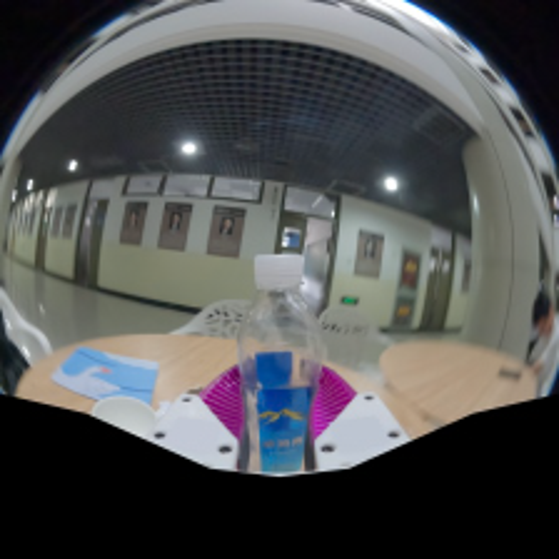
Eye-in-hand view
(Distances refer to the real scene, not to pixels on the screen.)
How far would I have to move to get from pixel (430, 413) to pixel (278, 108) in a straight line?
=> It comes to 233.8cm.
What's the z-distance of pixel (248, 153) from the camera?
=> Maybe 268.6cm.
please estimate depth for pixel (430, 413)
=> 35.5cm, roughly.
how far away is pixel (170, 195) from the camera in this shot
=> Around 380.3cm.
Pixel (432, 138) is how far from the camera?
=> It's 141.3cm away.
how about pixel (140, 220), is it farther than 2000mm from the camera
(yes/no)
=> yes
